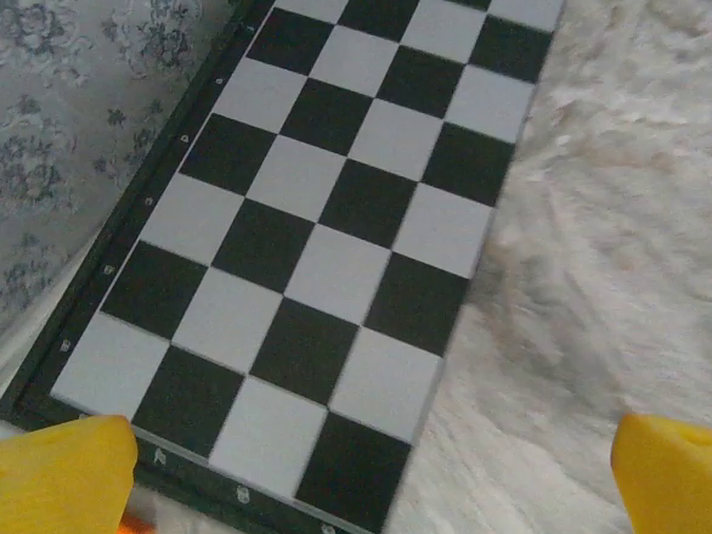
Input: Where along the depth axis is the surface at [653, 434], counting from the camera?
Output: Close to 8.0 centimetres.
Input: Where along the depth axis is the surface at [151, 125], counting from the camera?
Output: Close to 32.5 centimetres.
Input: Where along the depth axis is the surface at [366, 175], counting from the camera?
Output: Close to 24.6 centimetres.
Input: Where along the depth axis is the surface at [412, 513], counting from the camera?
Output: Close to 23.3 centimetres.
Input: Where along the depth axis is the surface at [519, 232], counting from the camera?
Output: Close to 27.6 centimetres.
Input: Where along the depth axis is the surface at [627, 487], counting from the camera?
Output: Close to 8.8 centimetres.
